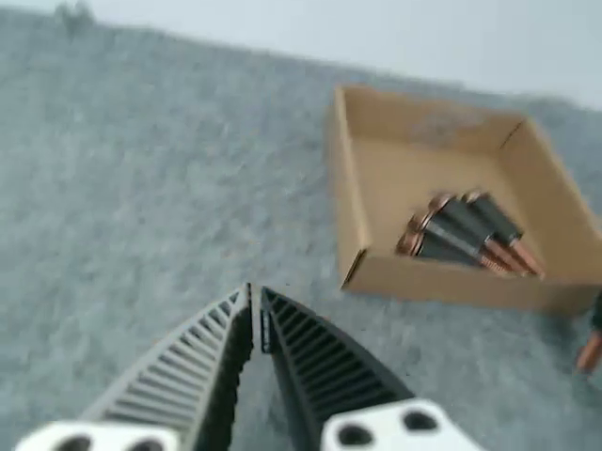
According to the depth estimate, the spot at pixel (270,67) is 35.9 cm from the camera.
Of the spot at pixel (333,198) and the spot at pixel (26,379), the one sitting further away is the spot at pixel (333,198).
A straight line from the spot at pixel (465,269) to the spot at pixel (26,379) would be 20.1 cm long.
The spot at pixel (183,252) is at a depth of 21.9 cm.
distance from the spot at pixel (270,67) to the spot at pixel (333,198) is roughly 15.9 cm
